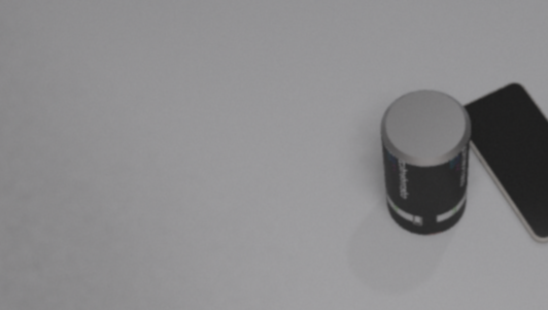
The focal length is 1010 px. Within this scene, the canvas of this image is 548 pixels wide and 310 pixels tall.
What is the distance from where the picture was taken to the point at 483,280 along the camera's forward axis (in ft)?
2.62

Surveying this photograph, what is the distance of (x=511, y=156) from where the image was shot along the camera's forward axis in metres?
0.84

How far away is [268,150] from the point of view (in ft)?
2.92

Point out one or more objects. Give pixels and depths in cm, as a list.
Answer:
- can (425, 161): 72.4 cm
- phone (533, 164): 83.7 cm

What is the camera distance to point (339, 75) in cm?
92.0

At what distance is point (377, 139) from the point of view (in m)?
0.88

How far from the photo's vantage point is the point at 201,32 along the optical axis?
96.7 centimetres

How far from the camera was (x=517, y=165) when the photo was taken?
0.84m

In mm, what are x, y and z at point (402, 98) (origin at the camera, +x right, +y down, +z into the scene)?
(95, -42, 752)

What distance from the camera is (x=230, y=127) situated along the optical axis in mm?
907
